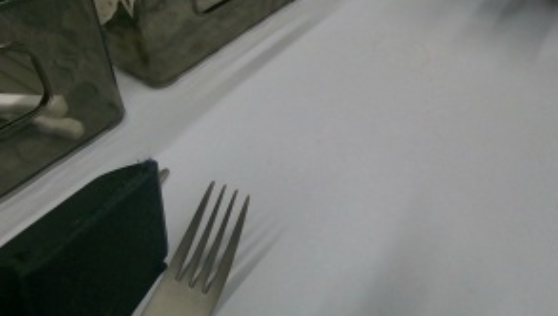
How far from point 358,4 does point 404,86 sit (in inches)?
3.97

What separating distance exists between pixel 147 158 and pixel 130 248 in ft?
0.45

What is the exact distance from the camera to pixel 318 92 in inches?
9.69

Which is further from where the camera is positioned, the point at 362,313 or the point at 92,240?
the point at 362,313

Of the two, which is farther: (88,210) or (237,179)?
(237,179)

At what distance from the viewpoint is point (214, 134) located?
0.726 feet

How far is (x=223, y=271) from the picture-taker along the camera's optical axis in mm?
168

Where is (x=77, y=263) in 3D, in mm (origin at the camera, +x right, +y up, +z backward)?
(-28, -15, -63)

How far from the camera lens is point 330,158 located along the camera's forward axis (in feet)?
0.69

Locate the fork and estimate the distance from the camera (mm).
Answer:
(195, 275), 169 mm

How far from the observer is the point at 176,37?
0.23 metres

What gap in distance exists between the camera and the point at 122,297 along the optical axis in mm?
74

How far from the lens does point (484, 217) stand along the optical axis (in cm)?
18.8

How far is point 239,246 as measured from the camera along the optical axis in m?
0.18

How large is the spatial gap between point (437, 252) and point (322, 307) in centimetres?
5.7

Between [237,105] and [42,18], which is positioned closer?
[42,18]

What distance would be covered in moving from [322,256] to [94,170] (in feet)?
0.37

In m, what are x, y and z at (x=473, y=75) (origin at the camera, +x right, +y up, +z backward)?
(0.130, 0.056, -0.263)
